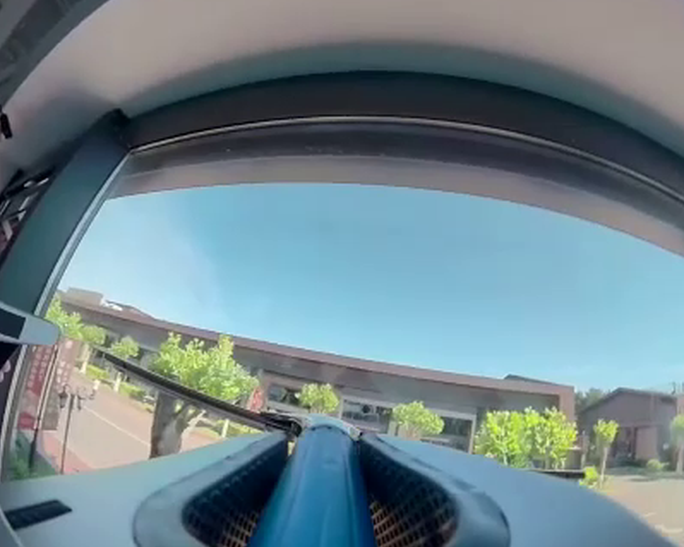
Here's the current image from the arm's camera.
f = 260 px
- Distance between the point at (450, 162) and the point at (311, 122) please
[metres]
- approx 0.314 m
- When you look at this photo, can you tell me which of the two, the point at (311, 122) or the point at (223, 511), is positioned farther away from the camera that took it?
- The point at (311, 122), I'd say.
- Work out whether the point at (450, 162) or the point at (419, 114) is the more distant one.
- The point at (450, 162) sits farther back.
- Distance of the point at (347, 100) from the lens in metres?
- Roughly 0.475 m from the viewpoint.
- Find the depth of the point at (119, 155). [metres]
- The point at (119, 155) sits about 0.561 m away.
